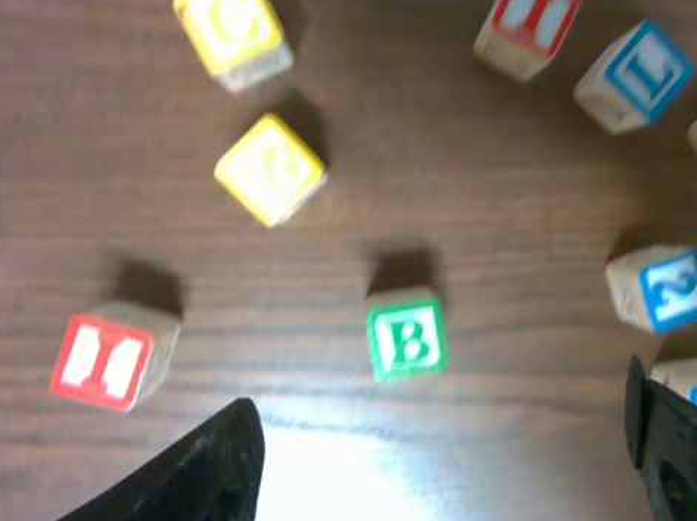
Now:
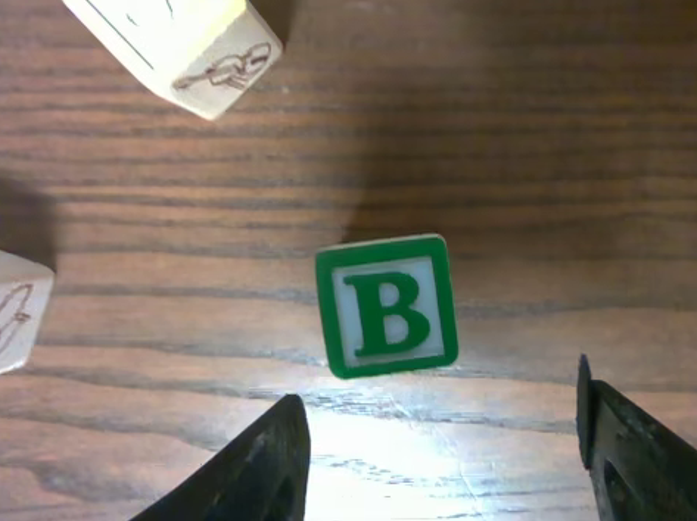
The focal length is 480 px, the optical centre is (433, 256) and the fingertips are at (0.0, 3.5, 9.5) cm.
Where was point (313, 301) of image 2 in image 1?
[351, 332]
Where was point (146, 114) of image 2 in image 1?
[238, 220]
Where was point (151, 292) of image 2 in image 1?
[245, 330]
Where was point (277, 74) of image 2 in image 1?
[324, 191]
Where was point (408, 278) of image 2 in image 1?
[419, 321]
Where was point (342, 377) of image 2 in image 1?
[384, 380]
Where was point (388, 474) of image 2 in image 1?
[400, 435]
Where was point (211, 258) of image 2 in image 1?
[285, 308]
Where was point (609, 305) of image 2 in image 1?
[531, 326]
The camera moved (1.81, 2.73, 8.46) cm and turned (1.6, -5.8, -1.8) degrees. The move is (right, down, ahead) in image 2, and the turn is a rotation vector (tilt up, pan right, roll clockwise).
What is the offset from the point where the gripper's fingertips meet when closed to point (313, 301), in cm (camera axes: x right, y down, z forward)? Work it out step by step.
In image 1: (351, 332)
Lens distortion: small
Without the rotation = (351, 332) rotated by (-1.6, 5.8, 1.8) degrees = (398, 343)
Shift in x = 398 - 313 = 85 px
Pixels from centre = 398 - 433 = -35 px
Depth = (focal length * move right - pixels from centre * move ahead) / shift = (480 * 1.81 - (-35) * 8.46) / 85 = (868.8 - (-296.1)) / 85 = 1164.9 / 85 = 13.7 cm
Right of the camera = (x - centre x) * depth / focal length = (313 - 433) * 13.7 / 480 = -3.4 cm
Down from the camera = (y - centre y) * depth / focal length = (301 - 256) * 13.7 / 480 = 1.3 cm
Offset = (right, down, depth) - fingertips = (-3.4, 1.3, 13.7) - (0.0, 3.5, 9.5) = (-3.4, -2.2, 4.2) cm
Between the fingers? no
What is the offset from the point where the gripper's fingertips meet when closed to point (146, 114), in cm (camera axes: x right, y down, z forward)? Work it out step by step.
In image 1: (238, 220)
Lens distortion: small
Without the rotation = (238, 220) rotated by (-1.6, 5.8, 1.8) degrees = (294, 229)
Shift in x = 294 - 146 = 148 px
Pixels from centre = 294 - 433 = -139 px
Depth = (focal length * move right - pixels from centre * move ahead) / shift = (480 * 1.81 - (-139) * 8.46) / 148 = (868.8 - (-1175.94)) / 148 = 2044.74 / 148 = 13.8 cm
Right of the camera = (x - centre x) * depth / focal length = (146 - 433) * 13.8 / 480 = -8.3 cm
Down from the camera = (y - centre y) * depth / focal length = (114 - 256) * 13.8 / 480 = -4.1 cm
Offset = (right, down, depth) - fingertips = (-8.3, -4.1, 13.8) - (0.0, 3.5, 9.5) = (-8.3, -7.6, 4.3) cm
Between the fingers? no
